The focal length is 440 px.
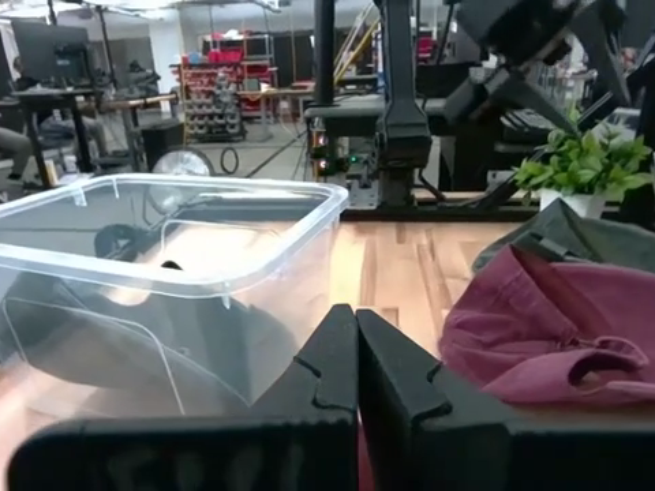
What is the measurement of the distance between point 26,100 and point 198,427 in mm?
4581

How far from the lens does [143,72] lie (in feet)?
15.18

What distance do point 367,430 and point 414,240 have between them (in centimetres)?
57.3

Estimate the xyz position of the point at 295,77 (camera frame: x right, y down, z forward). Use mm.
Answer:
(-351, -1831, 4800)

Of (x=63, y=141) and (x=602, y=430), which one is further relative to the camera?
(x=63, y=141)

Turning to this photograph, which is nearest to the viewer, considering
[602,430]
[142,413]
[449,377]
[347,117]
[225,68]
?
[602,430]

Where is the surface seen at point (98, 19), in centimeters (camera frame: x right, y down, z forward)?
(-234.6, -231.7, 446.1)

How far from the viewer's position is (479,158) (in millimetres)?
1014

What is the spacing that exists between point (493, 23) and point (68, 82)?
14.007 ft

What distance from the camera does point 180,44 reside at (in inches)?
182.15

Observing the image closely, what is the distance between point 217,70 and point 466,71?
413.8 centimetres

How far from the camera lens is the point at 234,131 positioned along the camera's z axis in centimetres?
489.4

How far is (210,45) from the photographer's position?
183.26 inches

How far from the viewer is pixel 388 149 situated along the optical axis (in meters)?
0.67

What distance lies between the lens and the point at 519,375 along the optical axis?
11.61 inches

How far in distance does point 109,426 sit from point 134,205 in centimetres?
43.3

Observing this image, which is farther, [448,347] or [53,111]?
[53,111]

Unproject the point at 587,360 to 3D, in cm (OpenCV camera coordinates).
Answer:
(17.2, 7.6, 29.3)

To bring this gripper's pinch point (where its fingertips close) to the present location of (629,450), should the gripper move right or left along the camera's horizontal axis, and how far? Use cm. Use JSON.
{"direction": "right", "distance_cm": 1.7}

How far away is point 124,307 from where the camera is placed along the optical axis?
25.5cm

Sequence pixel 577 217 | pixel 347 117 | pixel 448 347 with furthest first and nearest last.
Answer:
pixel 347 117, pixel 577 217, pixel 448 347

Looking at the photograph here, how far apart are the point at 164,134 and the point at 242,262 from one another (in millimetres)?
4475

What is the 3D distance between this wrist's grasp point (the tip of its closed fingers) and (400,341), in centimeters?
2.5

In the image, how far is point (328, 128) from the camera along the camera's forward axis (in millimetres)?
1050

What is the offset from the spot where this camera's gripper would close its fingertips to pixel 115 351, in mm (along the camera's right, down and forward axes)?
(-143, 47, 167)

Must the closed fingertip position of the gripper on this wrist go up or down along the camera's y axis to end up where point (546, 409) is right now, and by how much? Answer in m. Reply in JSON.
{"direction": "down", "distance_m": 0.085}

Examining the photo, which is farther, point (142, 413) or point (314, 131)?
point (314, 131)
